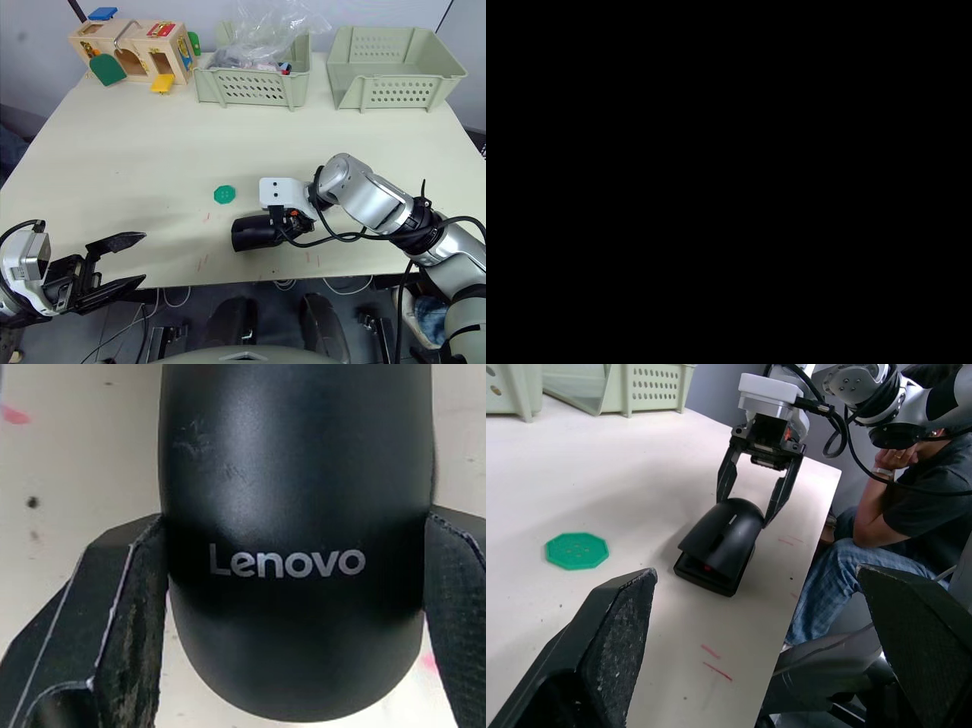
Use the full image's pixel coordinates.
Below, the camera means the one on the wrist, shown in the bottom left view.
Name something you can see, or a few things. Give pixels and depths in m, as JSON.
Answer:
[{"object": "mouse cover", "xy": [299, 427], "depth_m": 0.087}]

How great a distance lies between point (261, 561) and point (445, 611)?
0.03 metres

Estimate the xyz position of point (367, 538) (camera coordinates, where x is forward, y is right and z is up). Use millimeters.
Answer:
(87, 21, 1)

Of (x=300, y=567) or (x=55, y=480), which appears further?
(x=55, y=480)

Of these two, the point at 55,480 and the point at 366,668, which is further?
the point at 55,480

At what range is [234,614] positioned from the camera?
91mm

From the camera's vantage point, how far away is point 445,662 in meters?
0.09

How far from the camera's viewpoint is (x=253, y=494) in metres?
0.09

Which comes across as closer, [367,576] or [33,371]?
[367,576]

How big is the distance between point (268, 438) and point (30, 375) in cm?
9.1

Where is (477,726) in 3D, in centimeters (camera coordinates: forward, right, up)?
(7.4, 3.2, -2.4)

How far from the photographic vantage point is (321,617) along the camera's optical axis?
0.09m

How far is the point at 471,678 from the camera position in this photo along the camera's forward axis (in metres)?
0.07

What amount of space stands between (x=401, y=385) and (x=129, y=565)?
0.06 metres

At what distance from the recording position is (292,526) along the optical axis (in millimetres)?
86

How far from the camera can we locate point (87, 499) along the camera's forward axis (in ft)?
0.47

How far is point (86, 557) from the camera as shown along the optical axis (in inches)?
2.97
